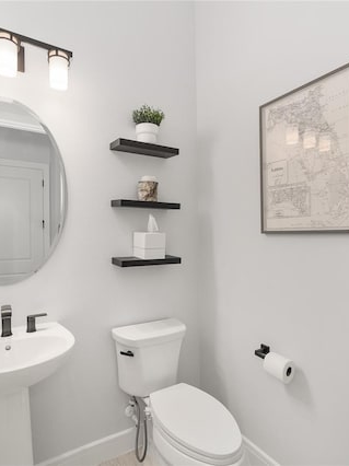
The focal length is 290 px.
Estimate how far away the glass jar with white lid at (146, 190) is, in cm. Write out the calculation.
Opposite edges: (147, 175), (147, 201)
Real size ≈ 15.1 cm
Size in the image = 201 - 175 = 26 px
Depth = focal length * real size / size in the image = 290 * 15.1 / 26 = 168.4 cm
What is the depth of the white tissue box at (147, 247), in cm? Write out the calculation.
Opposite edges: (132, 245), (165, 245)
Real size ≈ 19.1 cm
Size in the image = 165 - 132 = 33 px
Depth = focal length * real size / size in the image = 290 * 19.1 / 33 = 167.8 cm
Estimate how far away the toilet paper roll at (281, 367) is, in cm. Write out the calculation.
Opposite edges: (264, 357), (294, 376)
Real size ≈ 16.3 cm
Size in the image = sqrt((294 - 264)^2 + (376 - 357)^2) = 36 px
Depth = focal length * real size / size in the image = 290 * 16.3 / 36 = 131.3 cm
